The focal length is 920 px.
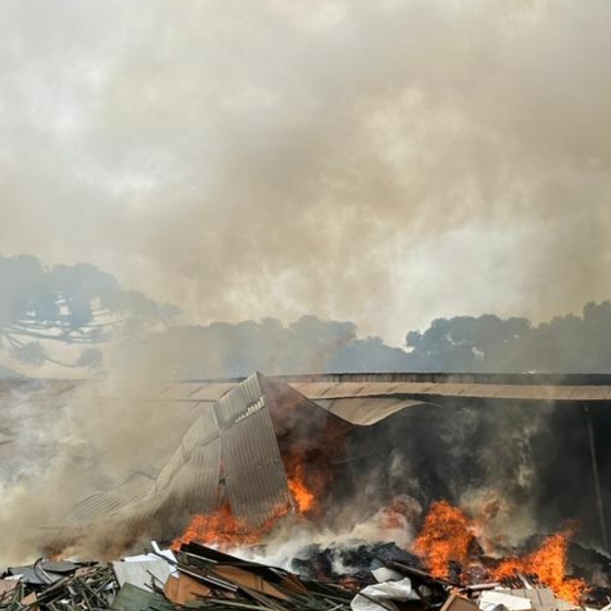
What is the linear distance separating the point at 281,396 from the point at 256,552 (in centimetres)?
345

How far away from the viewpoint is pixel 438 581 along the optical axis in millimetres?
11759

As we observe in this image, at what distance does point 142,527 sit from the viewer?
47.7 feet

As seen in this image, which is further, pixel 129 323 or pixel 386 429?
pixel 129 323

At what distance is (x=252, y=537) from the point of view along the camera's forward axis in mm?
14688

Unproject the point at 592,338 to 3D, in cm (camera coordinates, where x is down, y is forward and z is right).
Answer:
(111, 3040, 903)

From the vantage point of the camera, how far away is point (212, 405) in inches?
703

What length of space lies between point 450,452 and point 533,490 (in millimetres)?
1912

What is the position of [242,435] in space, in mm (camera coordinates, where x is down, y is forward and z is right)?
(2256, 15803, -1085)

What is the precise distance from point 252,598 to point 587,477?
10.9 metres

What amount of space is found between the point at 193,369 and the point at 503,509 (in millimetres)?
7896

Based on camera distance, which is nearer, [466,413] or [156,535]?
[156,535]

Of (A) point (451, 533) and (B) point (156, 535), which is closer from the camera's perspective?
(B) point (156, 535)

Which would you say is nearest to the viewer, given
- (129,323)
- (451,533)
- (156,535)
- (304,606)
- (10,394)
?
(304,606)

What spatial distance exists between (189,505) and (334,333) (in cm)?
1602

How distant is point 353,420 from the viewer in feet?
60.5

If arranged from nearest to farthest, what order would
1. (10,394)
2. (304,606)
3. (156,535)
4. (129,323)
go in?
(304,606), (156,535), (10,394), (129,323)

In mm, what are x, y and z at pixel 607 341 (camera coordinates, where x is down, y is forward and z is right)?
(1233, 31026, 9674)

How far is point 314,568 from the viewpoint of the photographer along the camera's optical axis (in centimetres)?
1340

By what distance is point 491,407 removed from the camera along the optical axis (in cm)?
1951

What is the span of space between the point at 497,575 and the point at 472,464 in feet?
14.2

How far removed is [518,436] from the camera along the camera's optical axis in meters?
19.7

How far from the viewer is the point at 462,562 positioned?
53.2ft
